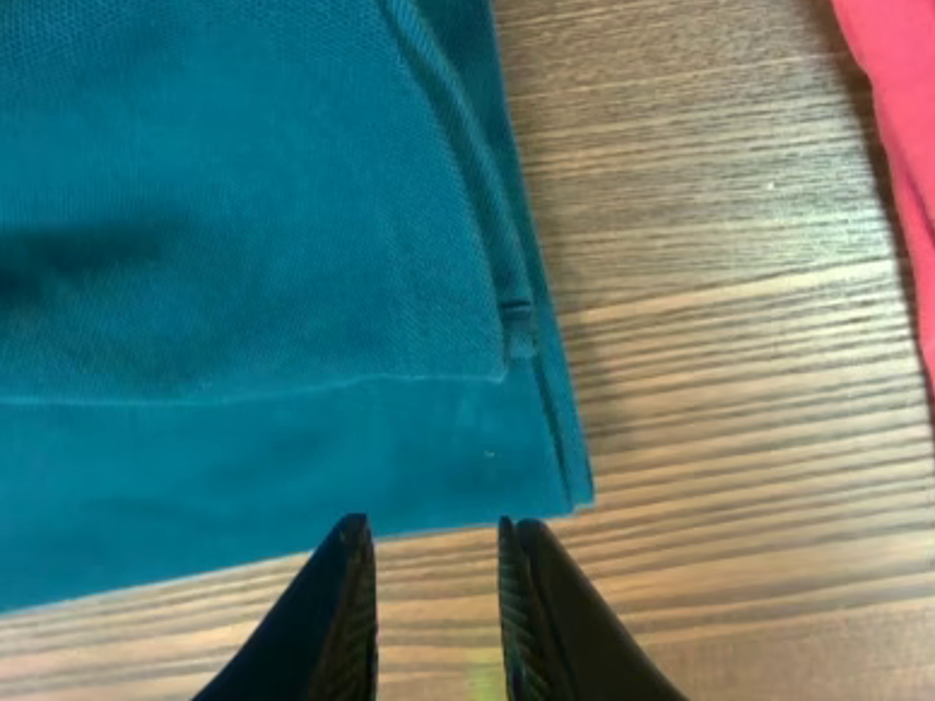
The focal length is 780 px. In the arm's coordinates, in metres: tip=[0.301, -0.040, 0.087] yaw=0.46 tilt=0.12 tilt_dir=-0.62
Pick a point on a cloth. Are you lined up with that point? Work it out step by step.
Cloth: pixel (121, 311)
Spot straight below the gripper: (435, 238)
Gap right in the picture: about -0.069 m
Gap up in the picture: about -0.018 m
Picture right, in the arm's axes = (cos(yaw), sin(yaw)) = (cos(0.46), sin(0.46)) = (0.896, 0.444)
Picture up, in the arm's axes = (-sin(yaw), cos(yaw)) = (-0.444, 0.896)
Move = gap right * picture right + gap up * picture up = -0.069 * (0.896, 0.444) + (-0.018) * (-0.444, 0.896) = (-0.054, -0.047) m
New position = tip + move = (0.301, -0.040) + (-0.054, -0.047) = (0.247, -0.087) m
Length of the move = sqrt((-0.054)^2 + (-0.047)^2) = 0.072 m
Lined up (within 0.02 m)? 0.072 >= 0.02, so no
